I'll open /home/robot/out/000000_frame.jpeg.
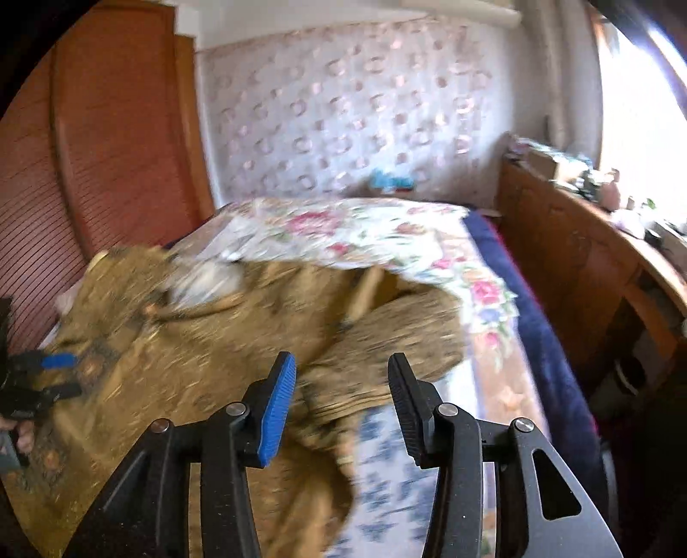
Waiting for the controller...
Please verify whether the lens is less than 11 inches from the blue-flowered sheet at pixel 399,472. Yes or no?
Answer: Yes
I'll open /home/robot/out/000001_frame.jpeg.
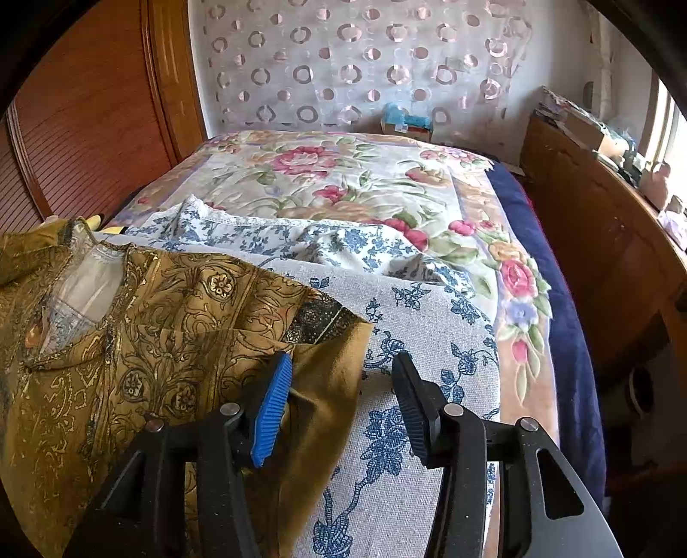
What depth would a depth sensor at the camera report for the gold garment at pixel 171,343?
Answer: Approx. 4.8 inches
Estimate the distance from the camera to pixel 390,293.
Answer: Approx. 6.2 inches
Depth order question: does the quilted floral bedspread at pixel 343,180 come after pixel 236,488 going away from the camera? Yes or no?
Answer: Yes
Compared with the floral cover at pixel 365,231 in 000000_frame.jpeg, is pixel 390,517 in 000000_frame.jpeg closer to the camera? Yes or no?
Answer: Yes
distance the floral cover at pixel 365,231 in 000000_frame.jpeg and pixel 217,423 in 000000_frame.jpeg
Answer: Approx. 42.7 inches
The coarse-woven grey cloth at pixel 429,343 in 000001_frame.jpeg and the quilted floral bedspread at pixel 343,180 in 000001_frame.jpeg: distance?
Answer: Approx. 28.5 inches
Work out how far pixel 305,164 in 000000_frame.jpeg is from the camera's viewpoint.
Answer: Approx. 75.2 inches
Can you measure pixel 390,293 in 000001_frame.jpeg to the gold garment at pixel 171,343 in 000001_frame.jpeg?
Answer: Approx. 5.1 inches
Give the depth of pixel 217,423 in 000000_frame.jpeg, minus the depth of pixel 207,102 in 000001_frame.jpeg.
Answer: -55.6 inches
